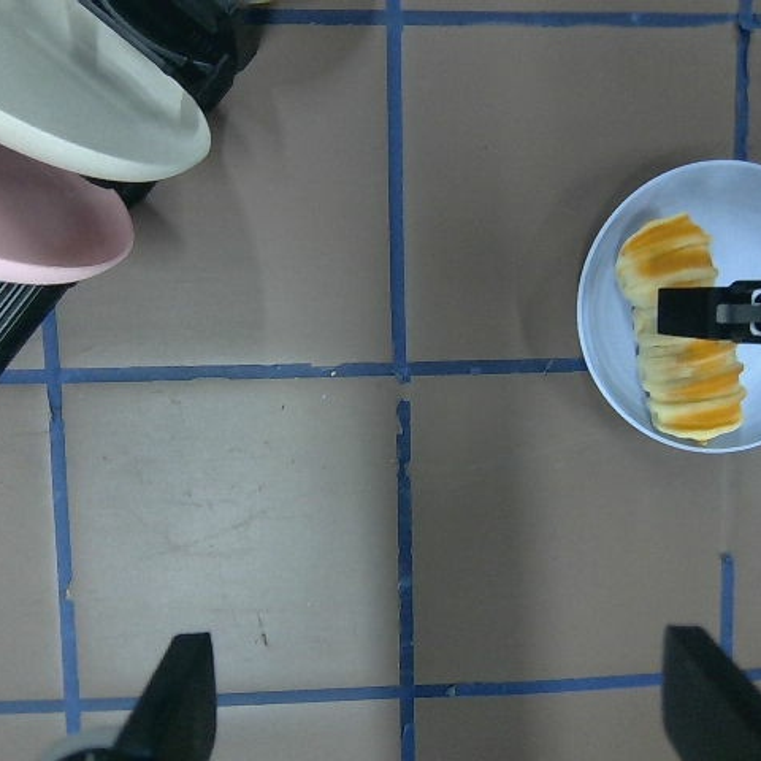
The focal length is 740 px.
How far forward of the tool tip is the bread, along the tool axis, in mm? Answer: 330 millimeters.
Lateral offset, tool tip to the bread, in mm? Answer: Right: 192 millimeters.
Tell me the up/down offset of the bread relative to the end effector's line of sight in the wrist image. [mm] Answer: Up: 25 millimeters.
